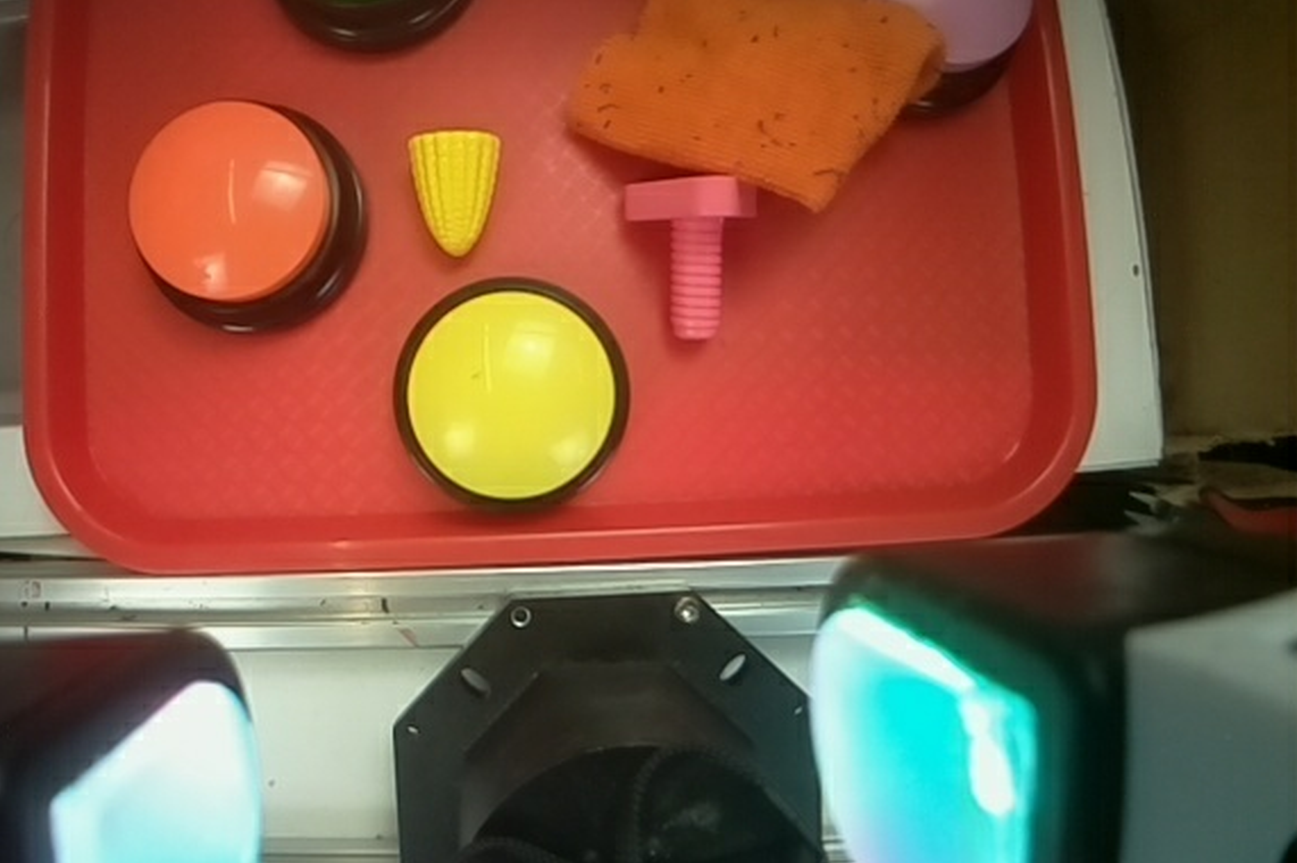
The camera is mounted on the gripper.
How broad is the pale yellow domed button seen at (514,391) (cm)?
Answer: 8.2 cm wide.
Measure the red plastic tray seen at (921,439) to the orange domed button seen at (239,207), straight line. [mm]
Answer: roughly 269 mm
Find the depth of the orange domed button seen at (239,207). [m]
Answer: I'd say 0.257 m.
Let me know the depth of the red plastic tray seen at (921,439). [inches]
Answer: About 11.5 in from the camera.
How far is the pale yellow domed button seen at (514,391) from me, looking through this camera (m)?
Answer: It's 0.253 m away.
